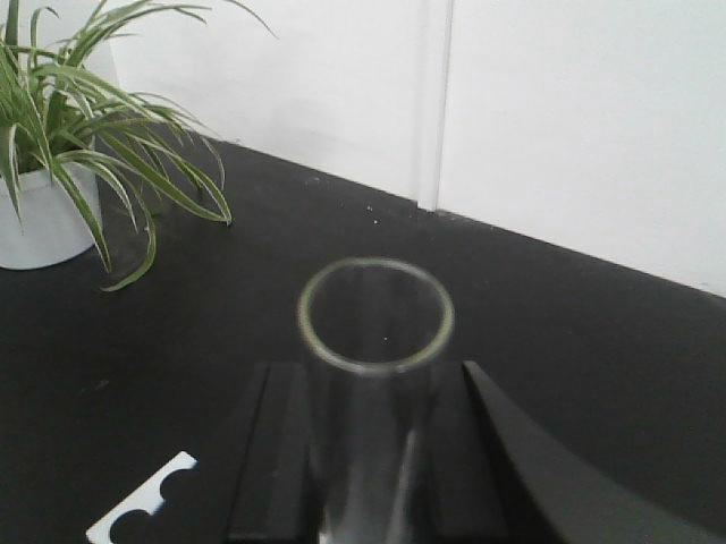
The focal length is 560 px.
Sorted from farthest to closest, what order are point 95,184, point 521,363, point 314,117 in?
point 314,117 > point 95,184 > point 521,363

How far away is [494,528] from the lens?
0.078 meters

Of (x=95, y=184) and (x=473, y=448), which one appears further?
(x=95, y=184)

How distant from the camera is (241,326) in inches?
23.66

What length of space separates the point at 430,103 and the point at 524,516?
2.324 feet

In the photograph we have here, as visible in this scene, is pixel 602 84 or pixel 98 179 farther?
pixel 98 179

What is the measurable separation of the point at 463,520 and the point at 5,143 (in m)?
0.564

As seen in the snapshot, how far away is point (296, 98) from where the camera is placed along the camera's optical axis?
2.870ft

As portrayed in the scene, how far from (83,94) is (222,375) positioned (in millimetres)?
304

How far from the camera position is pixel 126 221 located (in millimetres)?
784

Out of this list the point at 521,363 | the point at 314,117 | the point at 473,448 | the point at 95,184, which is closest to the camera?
the point at 473,448

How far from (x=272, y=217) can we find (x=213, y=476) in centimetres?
72.5

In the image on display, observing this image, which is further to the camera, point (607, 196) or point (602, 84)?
point (607, 196)

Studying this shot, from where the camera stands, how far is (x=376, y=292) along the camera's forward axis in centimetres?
10.9

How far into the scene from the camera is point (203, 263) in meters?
0.698

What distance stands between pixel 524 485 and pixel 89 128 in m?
0.698

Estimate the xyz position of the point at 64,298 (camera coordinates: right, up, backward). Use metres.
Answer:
(-0.339, -0.050, -0.642)

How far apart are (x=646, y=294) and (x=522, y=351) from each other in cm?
18.8

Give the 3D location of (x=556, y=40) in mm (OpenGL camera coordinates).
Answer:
(212, 235, -616)

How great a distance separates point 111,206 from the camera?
2.683 ft

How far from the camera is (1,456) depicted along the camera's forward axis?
0.469 meters

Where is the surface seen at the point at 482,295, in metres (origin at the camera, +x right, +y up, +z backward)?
(0.139, -0.047, -0.646)

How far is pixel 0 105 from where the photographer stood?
592mm
